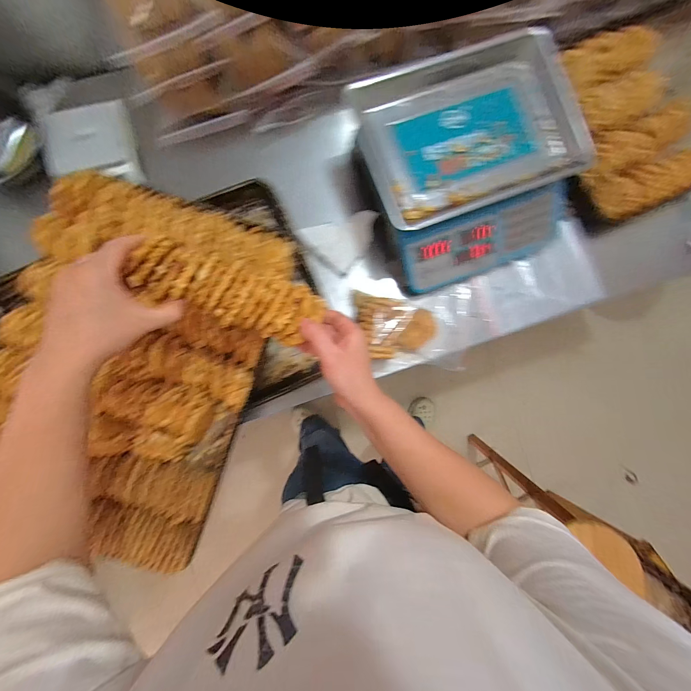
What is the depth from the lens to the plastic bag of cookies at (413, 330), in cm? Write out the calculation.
Edge pixels: (351, 292), (463, 368)
Actual span across the line of sight ≈ 26.3 cm
Span in the image = √((463 - 351)² + (368 - 292)²) = 135 px
Focal length ≈ 290 px
Distance from the camera = focal length × actual span / span in the image = 290 × 26.3 / 135 = 56.5 cm
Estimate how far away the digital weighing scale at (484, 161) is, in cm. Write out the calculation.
Edge pixels: (371, 196), (587, 125)
Actual span across the line of sight ≈ 43.6 cm
Span in the image = √((587 - 371)² + (196 - 125)²) = 227 px
Distance from the camera = focal length × actual span / span in the image = 290 × 43.6 / 227 = 55.7 cm
